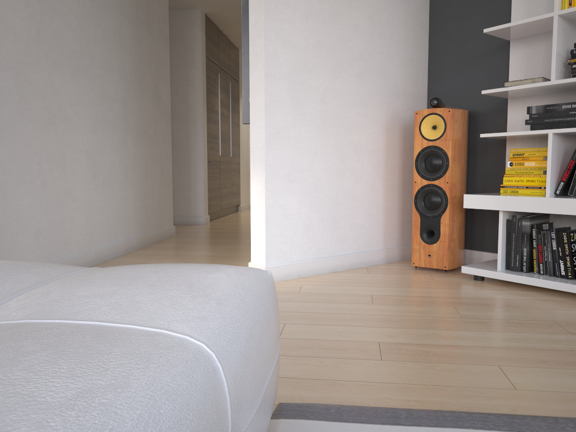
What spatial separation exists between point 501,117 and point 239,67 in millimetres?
5253

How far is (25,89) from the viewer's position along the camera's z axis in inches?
105

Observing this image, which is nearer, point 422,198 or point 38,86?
point 38,86

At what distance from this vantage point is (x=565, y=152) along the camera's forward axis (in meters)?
2.73

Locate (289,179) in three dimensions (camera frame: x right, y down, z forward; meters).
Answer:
(0.01, -0.21, 2.89)

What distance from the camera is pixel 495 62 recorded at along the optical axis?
318 cm

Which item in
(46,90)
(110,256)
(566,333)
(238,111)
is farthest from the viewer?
(238,111)

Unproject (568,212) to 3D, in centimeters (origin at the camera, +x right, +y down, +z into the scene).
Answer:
(137, -2, 243)

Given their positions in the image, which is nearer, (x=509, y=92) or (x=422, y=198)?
(x=509, y=92)

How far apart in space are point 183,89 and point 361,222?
344 cm

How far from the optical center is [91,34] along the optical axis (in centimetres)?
334

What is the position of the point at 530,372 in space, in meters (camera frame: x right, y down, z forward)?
(0.77, 0.49, 1.58)

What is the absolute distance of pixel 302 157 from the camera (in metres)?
2.94

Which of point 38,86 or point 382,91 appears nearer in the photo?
point 38,86

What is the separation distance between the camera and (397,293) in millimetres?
2582

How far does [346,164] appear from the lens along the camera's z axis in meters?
3.16

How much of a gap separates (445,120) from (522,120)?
48 cm

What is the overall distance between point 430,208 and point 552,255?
75 cm

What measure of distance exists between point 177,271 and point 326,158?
2.17 meters

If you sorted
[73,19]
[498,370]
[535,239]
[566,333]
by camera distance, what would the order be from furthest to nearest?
[73,19], [535,239], [566,333], [498,370]

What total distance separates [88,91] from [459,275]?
266 cm

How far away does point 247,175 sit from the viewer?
8.38 metres

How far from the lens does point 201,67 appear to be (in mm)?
5797
